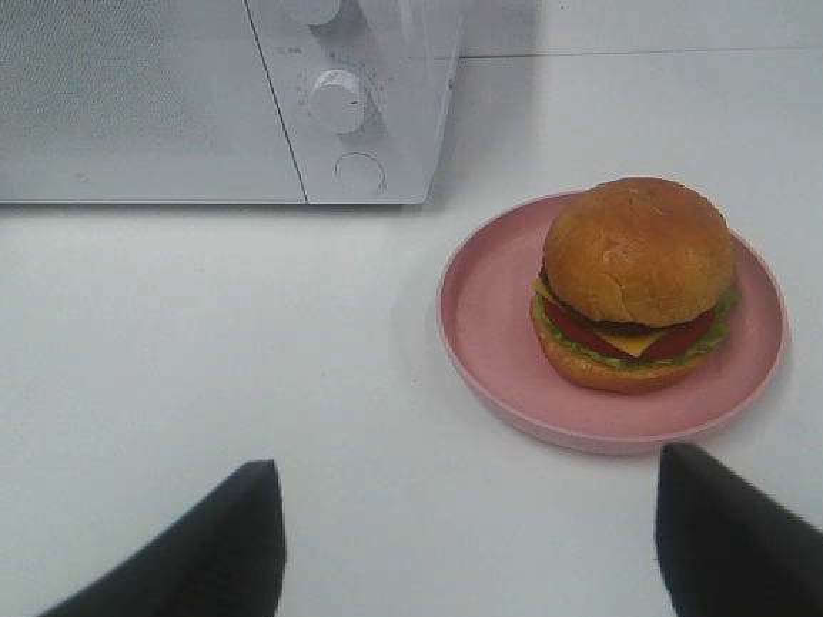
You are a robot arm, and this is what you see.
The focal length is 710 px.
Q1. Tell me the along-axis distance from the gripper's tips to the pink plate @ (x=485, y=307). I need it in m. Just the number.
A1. 0.341

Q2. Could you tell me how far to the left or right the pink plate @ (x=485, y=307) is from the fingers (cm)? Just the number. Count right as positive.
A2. +2.6

